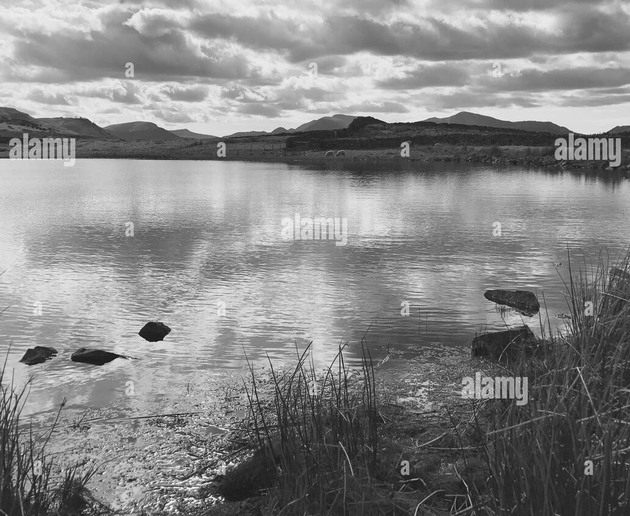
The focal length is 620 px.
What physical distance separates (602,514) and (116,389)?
251 inches

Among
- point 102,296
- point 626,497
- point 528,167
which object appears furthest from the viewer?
point 528,167

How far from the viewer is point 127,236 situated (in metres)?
22.2

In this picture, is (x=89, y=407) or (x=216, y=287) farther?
(x=216, y=287)

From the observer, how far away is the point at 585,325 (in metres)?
7.43

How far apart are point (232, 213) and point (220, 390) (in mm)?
21516

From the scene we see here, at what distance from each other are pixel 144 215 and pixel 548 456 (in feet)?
85.1

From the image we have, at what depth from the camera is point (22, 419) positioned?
7356 mm

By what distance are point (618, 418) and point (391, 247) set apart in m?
15.3

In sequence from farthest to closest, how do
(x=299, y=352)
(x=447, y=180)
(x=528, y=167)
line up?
(x=528, y=167)
(x=447, y=180)
(x=299, y=352)

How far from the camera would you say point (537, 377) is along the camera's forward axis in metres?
6.30

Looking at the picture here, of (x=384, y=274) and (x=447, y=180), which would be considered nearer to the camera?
(x=384, y=274)

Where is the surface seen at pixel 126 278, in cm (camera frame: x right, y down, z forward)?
(-472, 51, 1556)

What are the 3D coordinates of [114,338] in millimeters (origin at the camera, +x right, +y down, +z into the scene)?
(-3448, 1381, 10712)

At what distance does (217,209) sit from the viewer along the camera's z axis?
30.9 meters

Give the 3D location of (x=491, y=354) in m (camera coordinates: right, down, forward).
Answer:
(2.59, 1.42, 9.15)

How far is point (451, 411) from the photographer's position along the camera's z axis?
289 inches

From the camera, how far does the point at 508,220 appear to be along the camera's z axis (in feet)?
86.2

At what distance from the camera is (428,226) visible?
2459 centimetres

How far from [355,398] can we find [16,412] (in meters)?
4.02

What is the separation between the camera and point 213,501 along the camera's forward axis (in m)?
5.60

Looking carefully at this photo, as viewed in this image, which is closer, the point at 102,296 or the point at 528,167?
the point at 102,296

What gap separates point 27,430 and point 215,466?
7.75ft
